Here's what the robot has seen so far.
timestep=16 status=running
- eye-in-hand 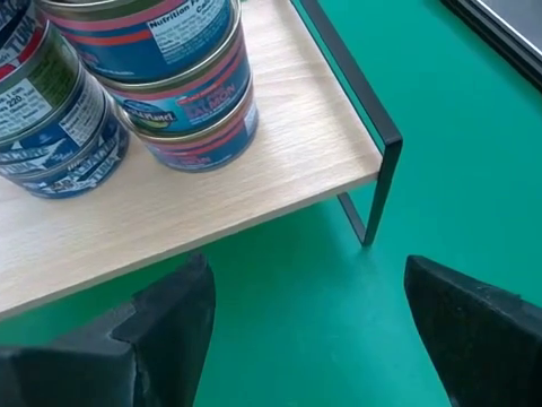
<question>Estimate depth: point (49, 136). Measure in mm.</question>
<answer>204 millimetres</answer>
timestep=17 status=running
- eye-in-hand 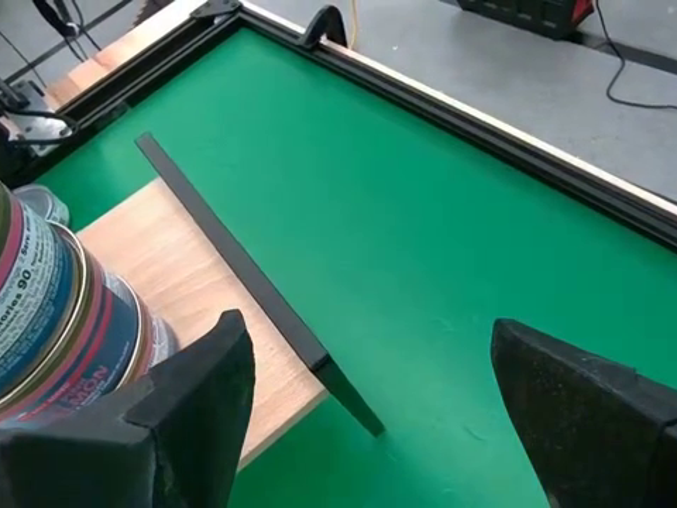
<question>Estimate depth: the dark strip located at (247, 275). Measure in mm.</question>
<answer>226 millimetres</answer>
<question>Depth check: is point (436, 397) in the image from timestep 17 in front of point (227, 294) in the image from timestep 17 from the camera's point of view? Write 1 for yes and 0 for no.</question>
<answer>0</answer>
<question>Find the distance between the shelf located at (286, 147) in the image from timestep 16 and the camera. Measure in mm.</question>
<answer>248 millimetres</answer>
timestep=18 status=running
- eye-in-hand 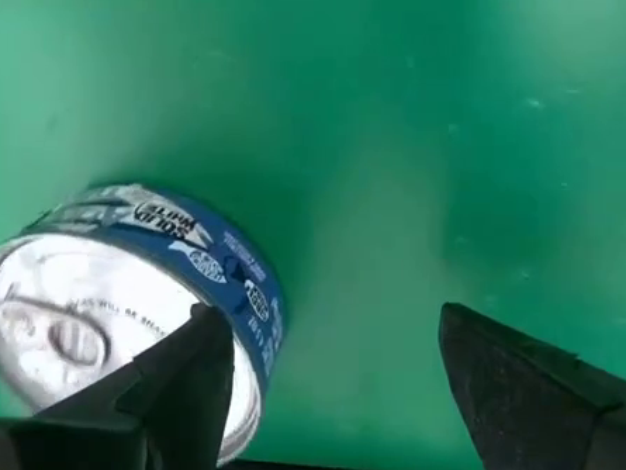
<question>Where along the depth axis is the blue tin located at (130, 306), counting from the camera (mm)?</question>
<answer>127 millimetres</answer>
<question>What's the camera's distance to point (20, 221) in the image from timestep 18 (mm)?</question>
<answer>147 millimetres</answer>
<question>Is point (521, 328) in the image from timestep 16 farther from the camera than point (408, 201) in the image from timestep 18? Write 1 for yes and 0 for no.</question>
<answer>0</answer>
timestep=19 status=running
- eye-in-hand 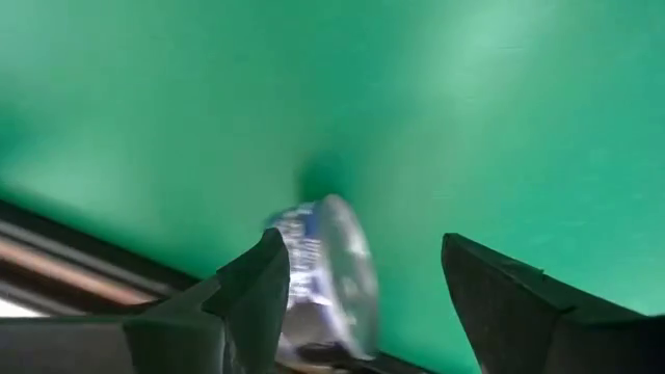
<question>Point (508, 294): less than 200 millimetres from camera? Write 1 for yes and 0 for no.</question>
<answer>1</answer>
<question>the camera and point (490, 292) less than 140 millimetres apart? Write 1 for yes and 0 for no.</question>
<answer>1</answer>
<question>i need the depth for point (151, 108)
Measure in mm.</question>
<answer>197 millimetres</answer>
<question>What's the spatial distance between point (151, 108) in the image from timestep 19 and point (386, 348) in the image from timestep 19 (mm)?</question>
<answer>230 millimetres</answer>
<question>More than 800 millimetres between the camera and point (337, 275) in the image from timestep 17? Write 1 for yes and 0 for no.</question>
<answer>0</answer>
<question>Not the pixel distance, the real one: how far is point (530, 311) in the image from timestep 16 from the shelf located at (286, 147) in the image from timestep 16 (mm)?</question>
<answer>193 millimetres</answer>
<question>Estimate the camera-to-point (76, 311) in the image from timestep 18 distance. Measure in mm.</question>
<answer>133 millimetres</answer>
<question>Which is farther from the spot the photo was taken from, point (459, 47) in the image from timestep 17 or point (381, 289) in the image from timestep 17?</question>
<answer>point (459, 47) in the image from timestep 17</answer>
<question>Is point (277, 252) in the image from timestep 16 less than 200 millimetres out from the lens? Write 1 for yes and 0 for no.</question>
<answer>0</answer>
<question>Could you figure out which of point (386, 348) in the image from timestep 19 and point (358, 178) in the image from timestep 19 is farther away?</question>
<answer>point (386, 348) in the image from timestep 19</answer>
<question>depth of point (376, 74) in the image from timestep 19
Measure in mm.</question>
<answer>182 millimetres</answer>
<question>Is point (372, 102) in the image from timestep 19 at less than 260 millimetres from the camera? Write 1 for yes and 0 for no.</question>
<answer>1</answer>
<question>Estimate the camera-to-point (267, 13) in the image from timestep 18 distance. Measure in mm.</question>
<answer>103 millimetres</answer>
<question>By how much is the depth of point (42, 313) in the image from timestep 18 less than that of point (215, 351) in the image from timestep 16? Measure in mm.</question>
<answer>204 millimetres</answer>
